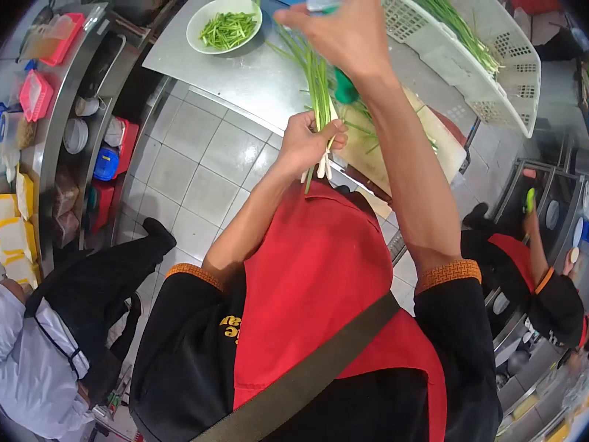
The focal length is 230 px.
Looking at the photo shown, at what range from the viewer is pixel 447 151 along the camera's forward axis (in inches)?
16.89

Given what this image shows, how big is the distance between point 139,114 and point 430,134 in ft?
4.383

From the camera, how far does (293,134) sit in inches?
12.72

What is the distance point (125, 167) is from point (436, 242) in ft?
4.963

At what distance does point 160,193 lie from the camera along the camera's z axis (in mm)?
1314

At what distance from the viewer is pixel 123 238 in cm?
132.9

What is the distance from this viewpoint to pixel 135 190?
127.7 cm

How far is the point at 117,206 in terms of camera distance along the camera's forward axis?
1.221m

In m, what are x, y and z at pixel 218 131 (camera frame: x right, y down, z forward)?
(-0.449, -0.528, 1.212)

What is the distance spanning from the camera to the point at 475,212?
144.3 cm

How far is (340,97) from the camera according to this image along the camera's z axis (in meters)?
0.228

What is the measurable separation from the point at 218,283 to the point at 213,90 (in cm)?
38.3

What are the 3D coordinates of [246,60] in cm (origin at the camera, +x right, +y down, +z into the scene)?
(-10.0, -33.9, 38.1)

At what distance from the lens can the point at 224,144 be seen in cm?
122.9

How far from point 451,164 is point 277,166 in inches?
16.70

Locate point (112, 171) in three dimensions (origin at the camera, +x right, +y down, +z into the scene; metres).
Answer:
(-1.015, -0.289, 0.941)

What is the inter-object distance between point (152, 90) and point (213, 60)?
2.934 feet
